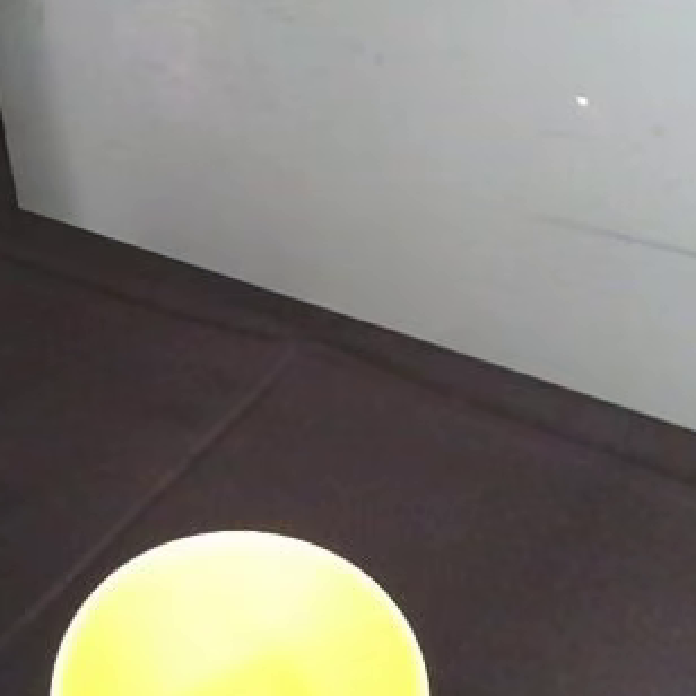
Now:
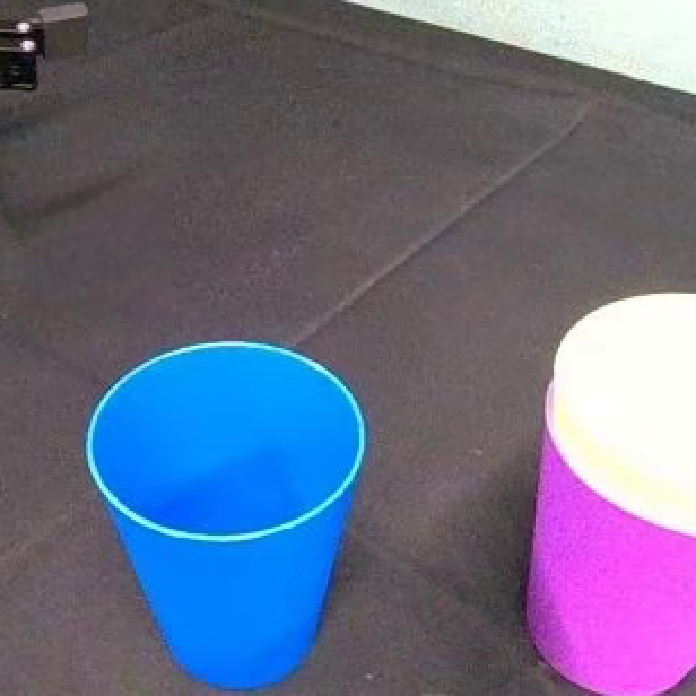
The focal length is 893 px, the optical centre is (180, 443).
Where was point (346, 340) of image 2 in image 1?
[28, 660]
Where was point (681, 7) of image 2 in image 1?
[400, 204]
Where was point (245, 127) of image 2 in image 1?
out of view
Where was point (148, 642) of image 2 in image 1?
out of view
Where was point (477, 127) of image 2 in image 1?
[184, 379]
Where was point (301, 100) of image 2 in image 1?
[16, 351]
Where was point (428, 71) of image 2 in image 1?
[143, 311]
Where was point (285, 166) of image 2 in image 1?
out of view
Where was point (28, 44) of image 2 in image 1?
out of view
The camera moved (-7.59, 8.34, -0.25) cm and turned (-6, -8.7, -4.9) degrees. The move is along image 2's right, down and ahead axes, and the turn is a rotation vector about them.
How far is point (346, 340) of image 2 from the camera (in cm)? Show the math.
In image 1: (28, 660)
Lens distortion: small
With the camera's turn undone = (28, 660) rotated by (6, 8.7, 4.9) degrees = (153, 553)
Parallax in y = 553 - 340 = 213 px
Pixels from centre = 553 - 443 = 110 px
Depth = (focal length * move down - pixels from centre * move ahead) / parallax = (893 * 8.34 - 110 * (-0.25)) / 213 = (7447.62 - (-27.5)) / 213 = 7475.12 / 213 = 35.1 cm
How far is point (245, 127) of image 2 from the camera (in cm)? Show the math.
In image 1: out of view, so can't triangulate
Depth by eye ≈ 47.7 cm
